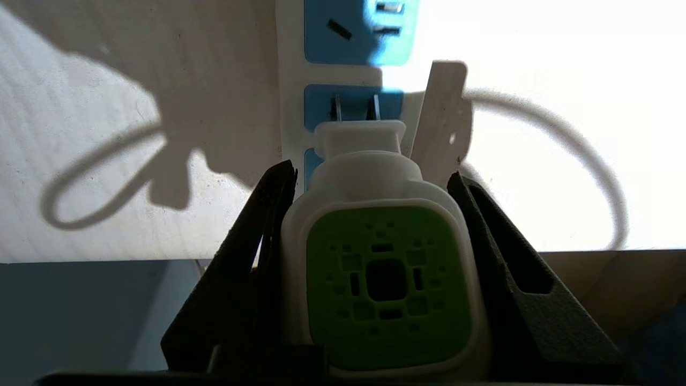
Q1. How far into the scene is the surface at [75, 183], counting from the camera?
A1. 16.2 centimetres

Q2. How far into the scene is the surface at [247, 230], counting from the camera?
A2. 9.1 centimetres

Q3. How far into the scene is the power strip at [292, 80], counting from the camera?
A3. 12.8 centimetres

